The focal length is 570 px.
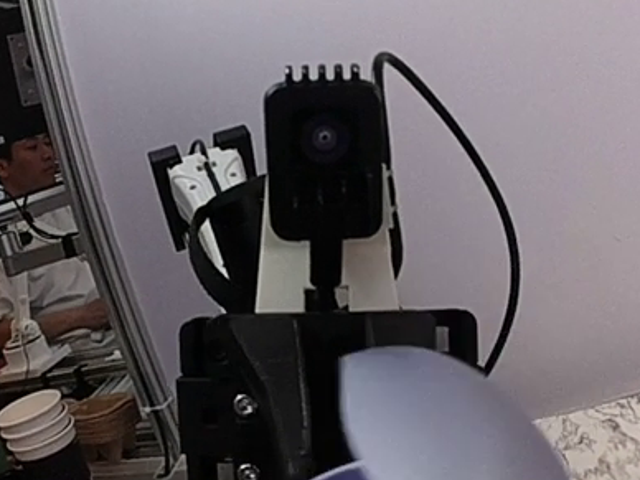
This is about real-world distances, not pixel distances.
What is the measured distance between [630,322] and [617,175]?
0.178 metres

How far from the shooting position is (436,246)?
61.6 centimetres

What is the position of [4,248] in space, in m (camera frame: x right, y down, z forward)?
(-0.488, 0.015, 0.789)

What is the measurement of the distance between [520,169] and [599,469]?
1.052 feet

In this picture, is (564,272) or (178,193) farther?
(564,272)

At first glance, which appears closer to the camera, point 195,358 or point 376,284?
point 195,358

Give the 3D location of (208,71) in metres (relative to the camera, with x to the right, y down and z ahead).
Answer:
(-0.125, -0.186, 0.607)

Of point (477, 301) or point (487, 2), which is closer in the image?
point (487, 2)

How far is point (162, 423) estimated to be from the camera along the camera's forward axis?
0.691 meters

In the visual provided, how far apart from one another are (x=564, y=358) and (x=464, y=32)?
1.290ft

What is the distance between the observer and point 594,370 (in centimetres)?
62.5

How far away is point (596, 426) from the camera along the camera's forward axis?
1.691ft

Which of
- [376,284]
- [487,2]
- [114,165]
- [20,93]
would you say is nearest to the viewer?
[376,284]

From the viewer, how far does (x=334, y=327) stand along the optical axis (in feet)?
0.563

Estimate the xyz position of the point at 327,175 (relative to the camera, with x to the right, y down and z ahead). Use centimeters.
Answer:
(0.2, -2.0, 17.3)

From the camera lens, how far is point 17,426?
55.9 centimetres

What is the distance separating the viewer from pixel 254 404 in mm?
156

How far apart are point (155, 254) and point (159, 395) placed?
18.3 cm

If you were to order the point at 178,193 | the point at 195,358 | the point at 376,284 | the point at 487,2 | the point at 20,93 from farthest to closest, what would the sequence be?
the point at 20,93, the point at 487,2, the point at 178,193, the point at 376,284, the point at 195,358

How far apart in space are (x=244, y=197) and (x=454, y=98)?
0.390 meters

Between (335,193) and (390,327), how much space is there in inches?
1.73

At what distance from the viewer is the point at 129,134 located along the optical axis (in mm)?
639

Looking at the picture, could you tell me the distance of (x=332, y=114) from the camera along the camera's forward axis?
0.554 ft
